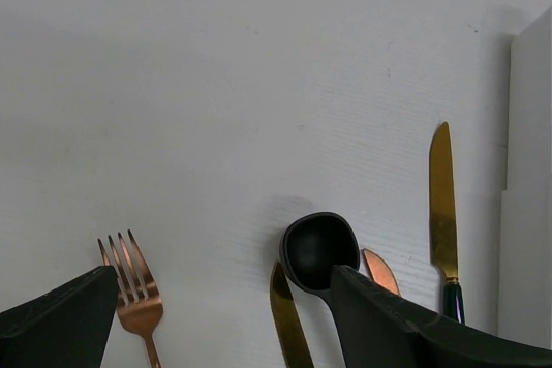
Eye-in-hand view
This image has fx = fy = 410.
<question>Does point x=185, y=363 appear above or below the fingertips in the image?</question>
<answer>Below.</answer>
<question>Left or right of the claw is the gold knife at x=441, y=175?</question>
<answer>Right.</answer>
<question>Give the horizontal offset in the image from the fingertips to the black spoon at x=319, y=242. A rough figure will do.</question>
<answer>0.06 m to the right.</answer>
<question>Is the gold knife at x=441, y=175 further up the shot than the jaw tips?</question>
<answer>Yes.</answer>
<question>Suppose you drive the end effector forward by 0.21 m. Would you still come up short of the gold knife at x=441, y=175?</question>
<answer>No.</answer>
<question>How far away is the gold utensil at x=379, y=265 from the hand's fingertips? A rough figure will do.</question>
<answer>0.15 m.</answer>
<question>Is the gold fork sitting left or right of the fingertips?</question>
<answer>Left.</answer>
